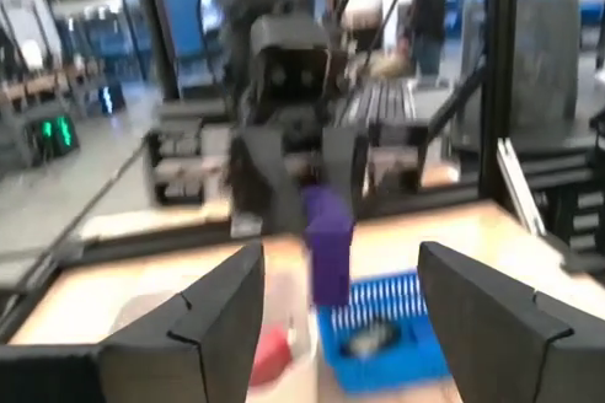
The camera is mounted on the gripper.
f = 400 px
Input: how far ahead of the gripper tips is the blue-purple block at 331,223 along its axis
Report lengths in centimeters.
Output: 5 cm forward.
